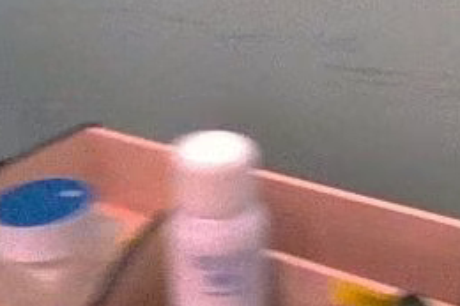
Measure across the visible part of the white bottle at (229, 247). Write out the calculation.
True span: about 4.3 cm
Opposite edges: (167, 249), (266, 246)
Apparent span = sqrt((266 - 167)^2 + (249 - 246)^2) = 99 px
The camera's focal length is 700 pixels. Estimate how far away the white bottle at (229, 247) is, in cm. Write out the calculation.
Distance = focal length * true span / apparent span = 700 * 4.3 / 99 = 30.4 cm
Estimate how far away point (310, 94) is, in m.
0.509
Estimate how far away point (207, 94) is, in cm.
55.3
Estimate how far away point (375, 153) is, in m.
0.501
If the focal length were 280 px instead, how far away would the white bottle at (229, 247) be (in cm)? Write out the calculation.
Distance = focal length * true span / apparent span = 280 * 4.3 / 99 = 12.2 cm
